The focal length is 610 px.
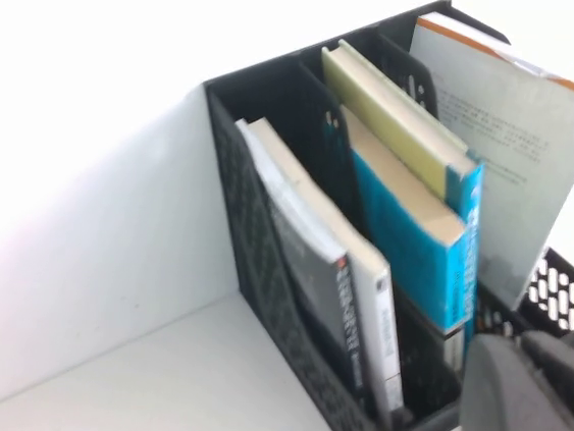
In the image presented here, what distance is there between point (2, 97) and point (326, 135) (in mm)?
250

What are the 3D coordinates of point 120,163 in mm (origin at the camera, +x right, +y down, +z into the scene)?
(-139, -44, 515)

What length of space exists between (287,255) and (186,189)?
5.36 inches

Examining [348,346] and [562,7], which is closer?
[348,346]

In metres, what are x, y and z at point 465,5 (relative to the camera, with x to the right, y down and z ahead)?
(0.178, -0.210, 0.625)

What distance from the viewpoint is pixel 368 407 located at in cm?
51.8

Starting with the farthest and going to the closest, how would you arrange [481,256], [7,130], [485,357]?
1. [481,256]
2. [7,130]
3. [485,357]

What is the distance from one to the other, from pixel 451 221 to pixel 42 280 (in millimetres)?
354

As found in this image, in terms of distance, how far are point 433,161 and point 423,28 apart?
0.21m

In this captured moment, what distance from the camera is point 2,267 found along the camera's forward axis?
514mm

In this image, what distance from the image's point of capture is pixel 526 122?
1.738 ft

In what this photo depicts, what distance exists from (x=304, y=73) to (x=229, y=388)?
0.32 m

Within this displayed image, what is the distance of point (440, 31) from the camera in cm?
57.1

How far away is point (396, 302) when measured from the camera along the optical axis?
54.0 centimetres

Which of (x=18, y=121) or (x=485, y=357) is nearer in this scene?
(x=485, y=357)

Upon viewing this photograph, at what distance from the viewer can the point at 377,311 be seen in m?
0.41

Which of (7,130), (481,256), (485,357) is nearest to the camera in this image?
(485,357)

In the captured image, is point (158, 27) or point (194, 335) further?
point (194, 335)

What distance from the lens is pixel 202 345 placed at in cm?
65.2

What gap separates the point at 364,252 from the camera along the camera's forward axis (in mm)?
395

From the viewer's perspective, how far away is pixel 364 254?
39.3cm

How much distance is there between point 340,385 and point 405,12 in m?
0.34

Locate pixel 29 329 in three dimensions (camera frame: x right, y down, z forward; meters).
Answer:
(-0.240, 0.106, 0.571)
